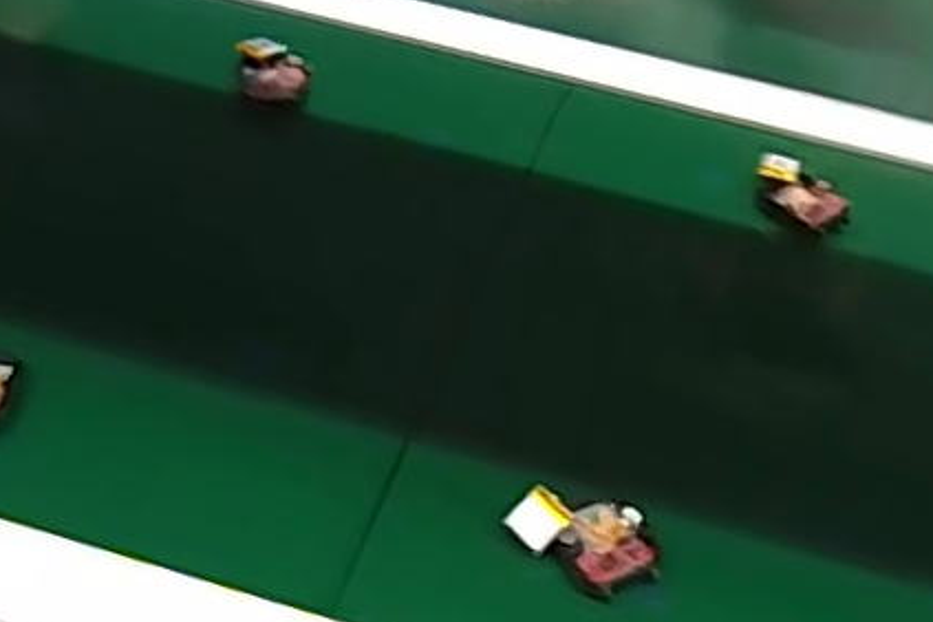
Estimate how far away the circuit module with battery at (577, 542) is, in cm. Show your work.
Edge pixels: (528, 490), (653, 580)
Real span: about 6.2 cm
Span in pixels = sqrt((653 - 528)^2 + (580 - 490)^2) = 154 px
Focal length: about 1240 px
Depth = focal length * real span / span in pixels = 1240 * 6.2 / 154 = 49.9 cm
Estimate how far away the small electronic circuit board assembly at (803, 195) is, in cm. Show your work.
Edge pixels: (758, 161), (845, 226)
Real span: about 6.0 cm
Span in pixels = sqrt((845 - 758)^2 + (226 - 161)^2) = 109 px
Depth = focal length * real span / span in pixels = 1240 * 6.0 / 109 = 68.3 cm
